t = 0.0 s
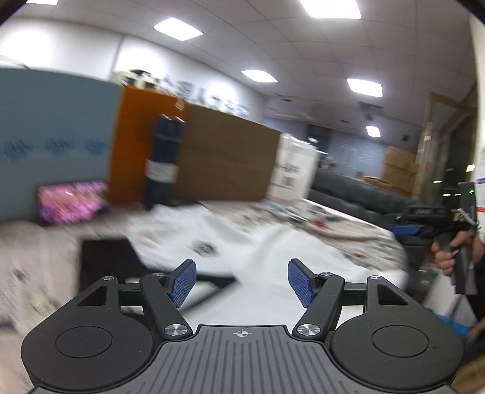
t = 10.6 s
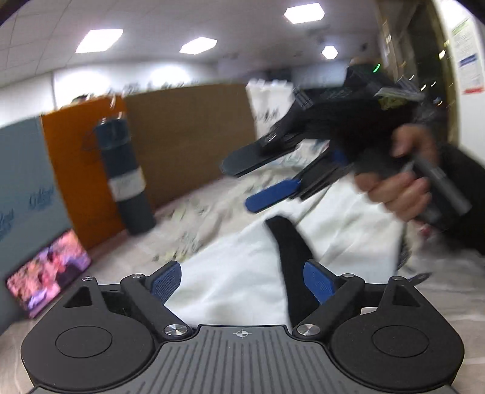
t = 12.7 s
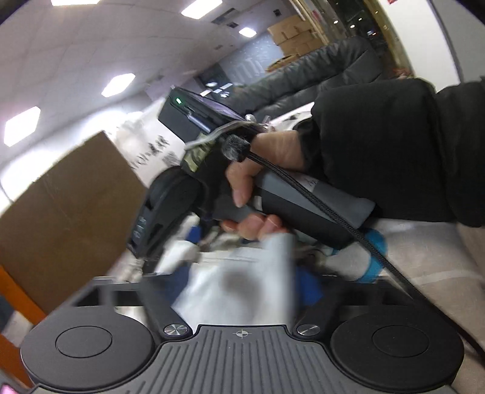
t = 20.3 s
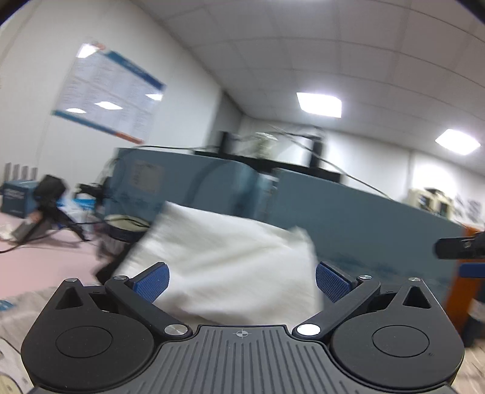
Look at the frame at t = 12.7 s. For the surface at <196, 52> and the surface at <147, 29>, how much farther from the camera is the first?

205.8 cm

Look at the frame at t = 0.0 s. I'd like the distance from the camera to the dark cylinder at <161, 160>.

47.2 cm

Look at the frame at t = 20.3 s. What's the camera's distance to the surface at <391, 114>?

249.0 cm

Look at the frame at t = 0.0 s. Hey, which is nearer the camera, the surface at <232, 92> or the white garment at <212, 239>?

The white garment at <212, 239>

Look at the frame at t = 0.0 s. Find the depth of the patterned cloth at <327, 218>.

72.7 cm

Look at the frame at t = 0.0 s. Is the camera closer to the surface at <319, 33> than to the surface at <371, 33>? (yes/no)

No

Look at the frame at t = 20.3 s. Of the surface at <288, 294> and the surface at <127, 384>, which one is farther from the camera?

The surface at <288, 294>

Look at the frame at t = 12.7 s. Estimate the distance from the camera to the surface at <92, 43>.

173.5 cm

